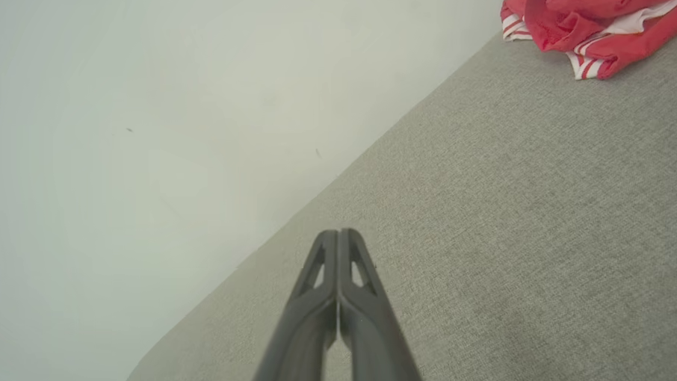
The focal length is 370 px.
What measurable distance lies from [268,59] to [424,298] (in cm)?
45.6

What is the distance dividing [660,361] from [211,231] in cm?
66.9

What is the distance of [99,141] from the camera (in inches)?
24.30

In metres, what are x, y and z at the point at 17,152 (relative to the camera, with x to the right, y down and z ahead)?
(-0.536, -0.064, 0.624)

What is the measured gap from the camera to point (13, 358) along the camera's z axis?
0.835 m

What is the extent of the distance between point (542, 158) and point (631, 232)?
0.085m

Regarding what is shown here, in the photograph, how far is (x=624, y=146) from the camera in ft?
0.664

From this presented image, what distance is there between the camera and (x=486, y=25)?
1.797 feet

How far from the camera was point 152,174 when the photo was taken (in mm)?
642

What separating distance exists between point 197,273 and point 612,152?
0.710m

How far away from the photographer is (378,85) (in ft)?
1.917

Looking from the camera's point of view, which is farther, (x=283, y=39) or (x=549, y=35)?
(x=283, y=39)

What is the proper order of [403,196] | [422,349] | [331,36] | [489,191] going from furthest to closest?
[331,36] > [403,196] > [489,191] > [422,349]

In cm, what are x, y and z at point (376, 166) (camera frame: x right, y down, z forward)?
(4.7, -2.8, 44.5)

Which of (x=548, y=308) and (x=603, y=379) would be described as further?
(x=548, y=308)

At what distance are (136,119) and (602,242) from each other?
639mm

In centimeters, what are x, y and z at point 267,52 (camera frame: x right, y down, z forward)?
(-10.3, -20.1, 56.6)

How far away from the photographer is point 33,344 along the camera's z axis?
81.4cm

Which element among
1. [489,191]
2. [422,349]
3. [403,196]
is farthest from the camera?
[403,196]

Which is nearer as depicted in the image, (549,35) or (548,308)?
(548,308)

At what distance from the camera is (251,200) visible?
664mm

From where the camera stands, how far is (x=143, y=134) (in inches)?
24.15

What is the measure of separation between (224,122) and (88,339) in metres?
0.620
